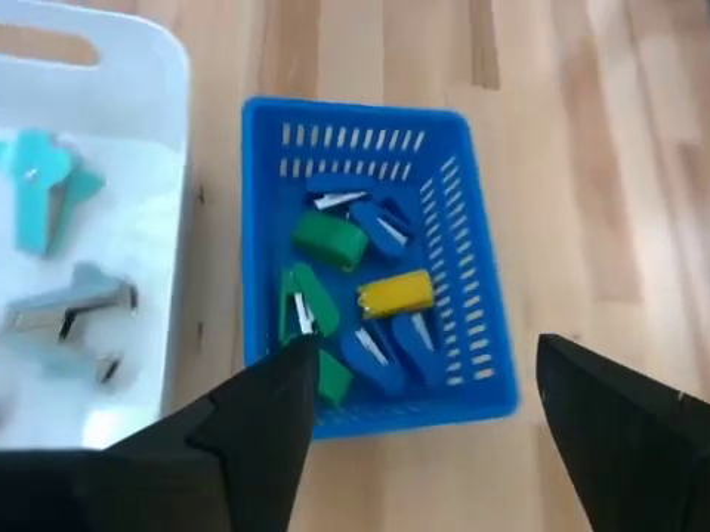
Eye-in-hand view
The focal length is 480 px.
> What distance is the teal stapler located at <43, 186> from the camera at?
I'd estimate 21.3 centimeters.
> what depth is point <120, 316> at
About 22.9 centimeters.
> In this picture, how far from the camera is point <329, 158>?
I'd estimate 26.1 centimeters.
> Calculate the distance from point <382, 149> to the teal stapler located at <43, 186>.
Straight line: 15.8 centimeters.
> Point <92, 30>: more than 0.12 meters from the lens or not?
Yes.
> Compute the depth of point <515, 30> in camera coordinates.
Somewhere near 36.0 centimeters.
